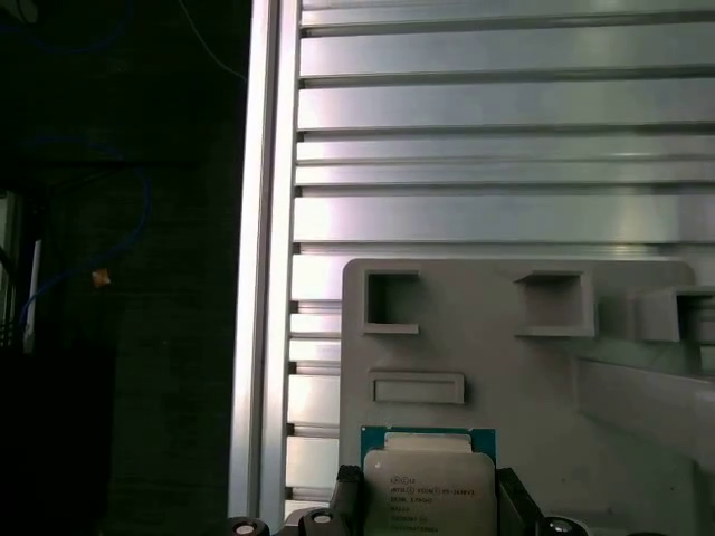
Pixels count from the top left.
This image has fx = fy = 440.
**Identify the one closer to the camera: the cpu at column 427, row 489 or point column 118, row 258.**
The cpu at column 427, row 489

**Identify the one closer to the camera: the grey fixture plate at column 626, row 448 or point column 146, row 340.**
The grey fixture plate at column 626, row 448

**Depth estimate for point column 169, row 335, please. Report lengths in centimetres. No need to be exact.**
Approx. 118 cm

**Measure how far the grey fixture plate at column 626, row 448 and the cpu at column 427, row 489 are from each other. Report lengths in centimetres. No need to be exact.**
Approx. 20 cm

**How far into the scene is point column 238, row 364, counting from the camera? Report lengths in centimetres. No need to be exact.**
Approx. 29 cm

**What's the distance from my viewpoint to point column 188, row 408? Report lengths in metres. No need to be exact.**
Approx. 1.15 m

